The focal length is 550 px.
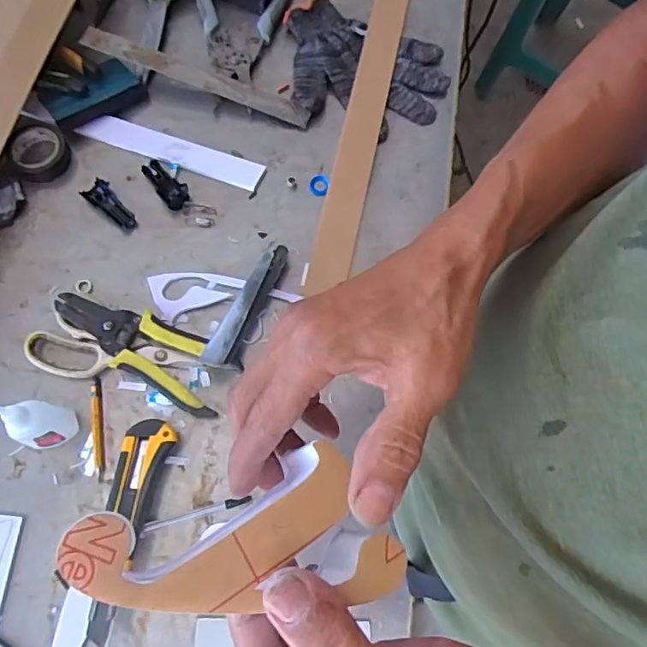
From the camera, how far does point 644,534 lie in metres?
0.225

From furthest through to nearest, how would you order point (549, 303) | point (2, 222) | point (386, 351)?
point (2, 222)
point (549, 303)
point (386, 351)

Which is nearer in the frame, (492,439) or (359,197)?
(492,439)

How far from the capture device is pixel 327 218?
1.838ft

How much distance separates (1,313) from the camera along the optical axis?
52.0cm

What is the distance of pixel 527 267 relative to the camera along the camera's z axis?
0.312 meters

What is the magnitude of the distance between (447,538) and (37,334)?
39.6cm

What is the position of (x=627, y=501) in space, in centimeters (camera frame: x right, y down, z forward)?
(12.7, 7.5, 23.2)

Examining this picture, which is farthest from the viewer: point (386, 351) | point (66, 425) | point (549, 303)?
point (66, 425)

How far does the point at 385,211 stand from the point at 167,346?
0.254 metres

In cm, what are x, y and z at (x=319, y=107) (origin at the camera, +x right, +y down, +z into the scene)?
(-0.4, -22.9, 58.7)

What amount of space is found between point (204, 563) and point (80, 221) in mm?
438

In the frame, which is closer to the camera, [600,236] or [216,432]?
[600,236]

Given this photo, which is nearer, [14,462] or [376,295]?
[376,295]

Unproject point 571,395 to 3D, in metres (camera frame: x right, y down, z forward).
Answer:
(0.112, 0.033, 0.250)

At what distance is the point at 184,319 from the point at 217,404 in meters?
0.087

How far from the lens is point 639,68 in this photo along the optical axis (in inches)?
12.17

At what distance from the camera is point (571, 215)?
31.1cm

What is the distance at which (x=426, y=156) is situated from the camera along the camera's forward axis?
0.585 metres

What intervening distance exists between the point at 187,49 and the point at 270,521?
0.552m

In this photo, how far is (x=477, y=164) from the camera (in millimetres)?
1554

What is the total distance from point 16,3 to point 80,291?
0.326 m

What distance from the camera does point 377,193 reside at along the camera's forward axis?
573 millimetres
